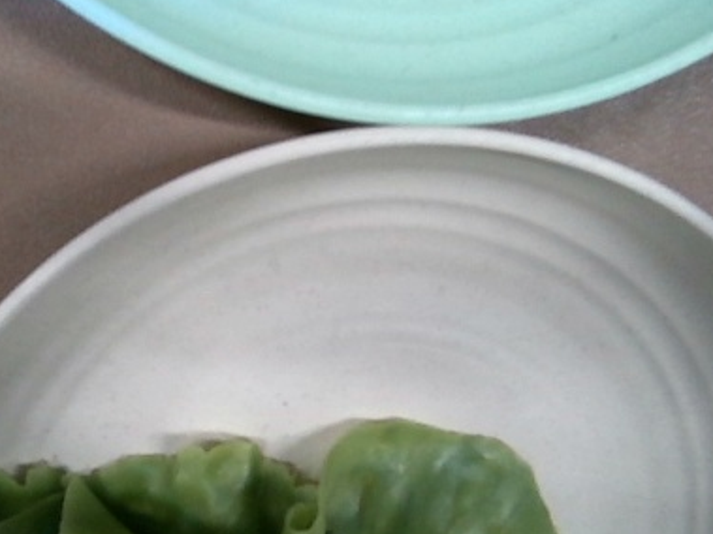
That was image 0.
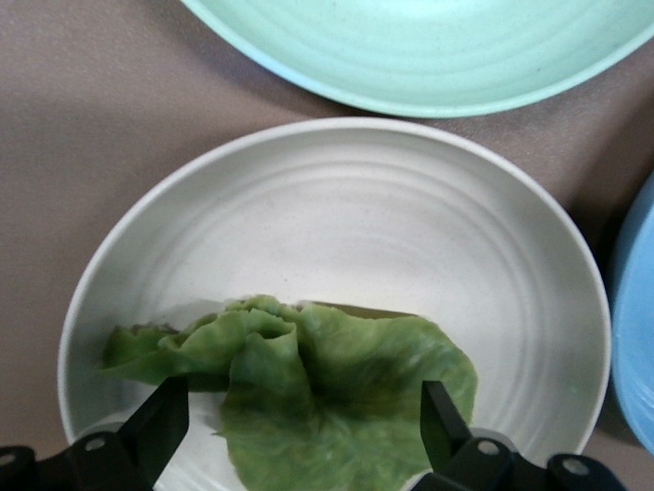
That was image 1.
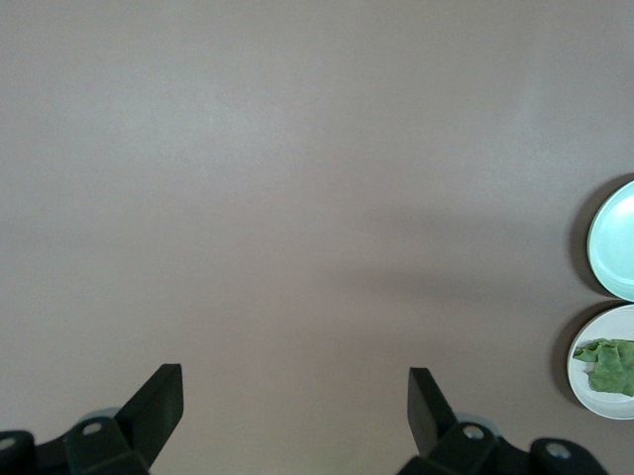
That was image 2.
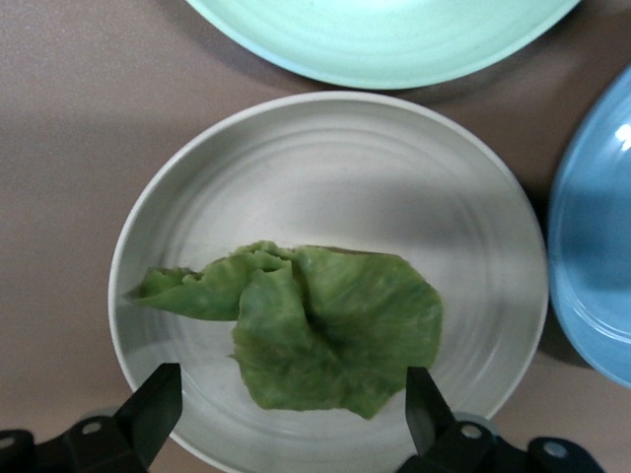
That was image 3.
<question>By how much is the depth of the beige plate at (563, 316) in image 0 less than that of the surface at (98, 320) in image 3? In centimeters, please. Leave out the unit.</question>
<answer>4.0</answer>
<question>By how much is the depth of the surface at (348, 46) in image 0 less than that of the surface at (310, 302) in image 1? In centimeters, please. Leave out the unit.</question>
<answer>2.5</answer>
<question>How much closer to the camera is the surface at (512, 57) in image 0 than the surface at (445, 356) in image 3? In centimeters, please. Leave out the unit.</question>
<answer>7.2</answer>
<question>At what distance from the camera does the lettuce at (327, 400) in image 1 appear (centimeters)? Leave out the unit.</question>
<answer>15.3</answer>
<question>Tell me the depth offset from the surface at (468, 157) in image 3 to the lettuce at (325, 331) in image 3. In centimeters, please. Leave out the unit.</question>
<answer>2.5</answer>
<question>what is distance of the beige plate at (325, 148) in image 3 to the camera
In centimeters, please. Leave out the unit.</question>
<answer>16.7</answer>
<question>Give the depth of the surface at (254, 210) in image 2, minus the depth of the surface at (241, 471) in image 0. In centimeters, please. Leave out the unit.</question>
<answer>45.0</answer>
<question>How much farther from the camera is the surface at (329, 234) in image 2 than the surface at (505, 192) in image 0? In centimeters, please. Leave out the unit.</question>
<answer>45.9</answer>
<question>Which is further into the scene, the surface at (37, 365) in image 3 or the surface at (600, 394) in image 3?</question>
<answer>surface at (600, 394) in image 3</answer>
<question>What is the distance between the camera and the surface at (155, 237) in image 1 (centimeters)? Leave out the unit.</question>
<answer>13.1</answer>
